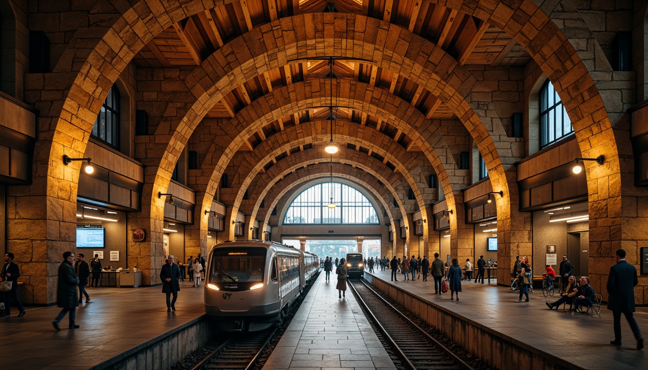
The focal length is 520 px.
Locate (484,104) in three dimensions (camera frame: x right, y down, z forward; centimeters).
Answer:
(596, -300, 1947)

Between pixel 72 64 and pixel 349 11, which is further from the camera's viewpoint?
pixel 349 11

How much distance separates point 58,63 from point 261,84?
12.5 m

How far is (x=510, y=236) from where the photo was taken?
1905cm

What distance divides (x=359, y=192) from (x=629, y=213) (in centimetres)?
4559

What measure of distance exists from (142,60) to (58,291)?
1212 cm

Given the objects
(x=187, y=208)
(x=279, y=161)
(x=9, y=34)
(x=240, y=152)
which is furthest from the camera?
(x=279, y=161)

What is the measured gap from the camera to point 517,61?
19156 mm

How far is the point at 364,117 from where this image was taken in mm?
30922

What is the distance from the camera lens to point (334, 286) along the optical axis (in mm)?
31156

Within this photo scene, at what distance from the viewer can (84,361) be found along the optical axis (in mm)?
6820

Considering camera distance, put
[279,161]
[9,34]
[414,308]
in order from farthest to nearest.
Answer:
[279,161]
[414,308]
[9,34]

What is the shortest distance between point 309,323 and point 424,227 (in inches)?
815

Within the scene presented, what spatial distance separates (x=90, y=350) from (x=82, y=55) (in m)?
8.18

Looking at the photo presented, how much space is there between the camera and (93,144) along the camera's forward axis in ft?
51.0

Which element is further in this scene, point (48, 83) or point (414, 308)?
point (414, 308)

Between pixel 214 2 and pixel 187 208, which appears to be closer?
pixel 214 2

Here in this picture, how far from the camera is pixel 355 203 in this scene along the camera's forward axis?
57312 millimetres

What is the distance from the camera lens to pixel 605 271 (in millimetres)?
12594

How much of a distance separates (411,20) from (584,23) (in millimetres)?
6284

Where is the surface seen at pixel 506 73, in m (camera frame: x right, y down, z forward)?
(6.79, -4.14, 19.55)

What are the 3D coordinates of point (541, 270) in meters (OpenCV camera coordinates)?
(8.08, 3.17, 19.50)

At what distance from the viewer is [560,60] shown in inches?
526
